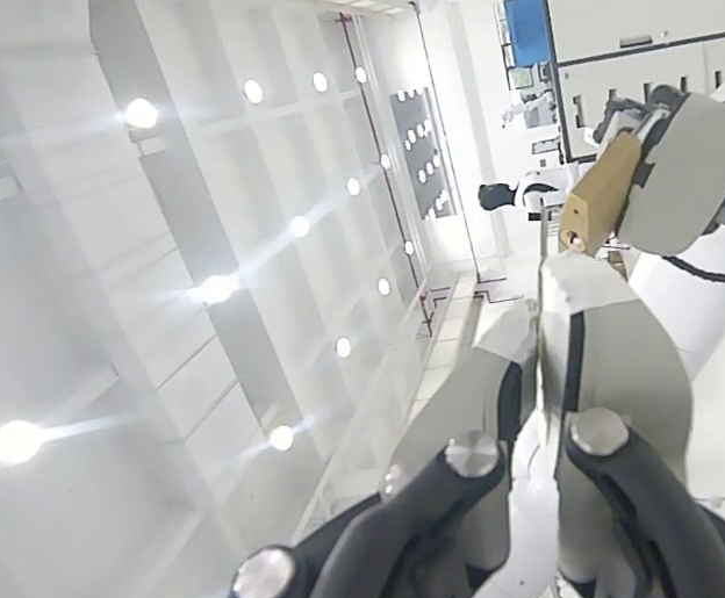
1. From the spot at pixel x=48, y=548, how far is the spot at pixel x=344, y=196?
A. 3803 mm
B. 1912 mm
A
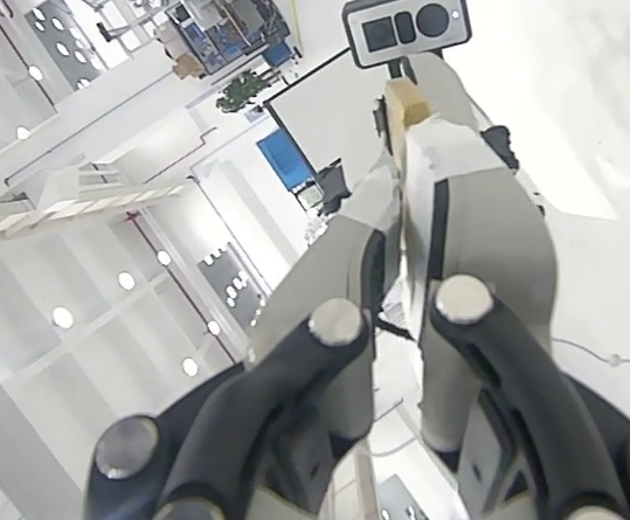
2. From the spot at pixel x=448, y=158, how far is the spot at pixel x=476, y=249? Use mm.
18 mm
